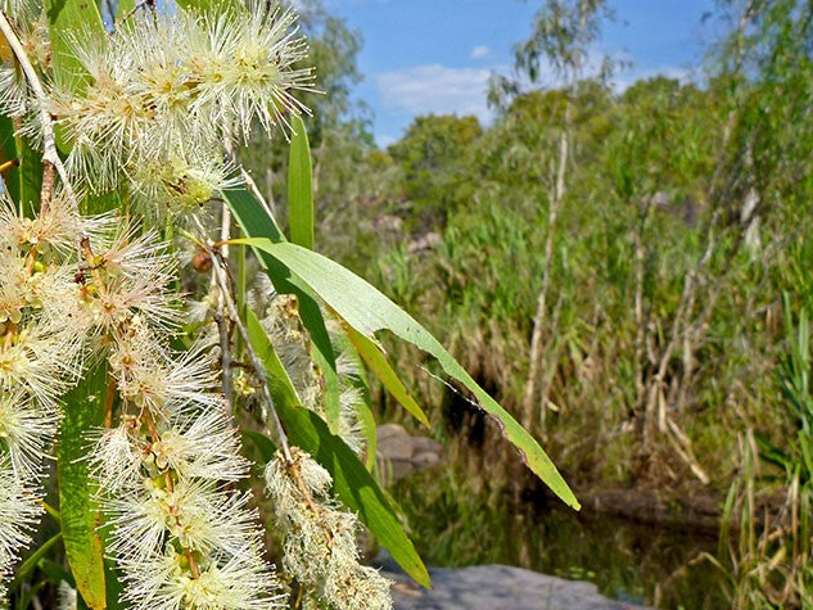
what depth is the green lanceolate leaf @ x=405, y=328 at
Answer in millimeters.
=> 295 millimeters
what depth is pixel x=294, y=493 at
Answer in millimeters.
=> 361 millimeters
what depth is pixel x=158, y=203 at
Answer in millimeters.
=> 321 millimeters
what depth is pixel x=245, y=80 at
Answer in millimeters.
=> 300 millimeters
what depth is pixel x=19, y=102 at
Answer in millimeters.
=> 322 millimeters
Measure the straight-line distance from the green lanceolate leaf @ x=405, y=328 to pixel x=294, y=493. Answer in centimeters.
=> 8.5 centimeters
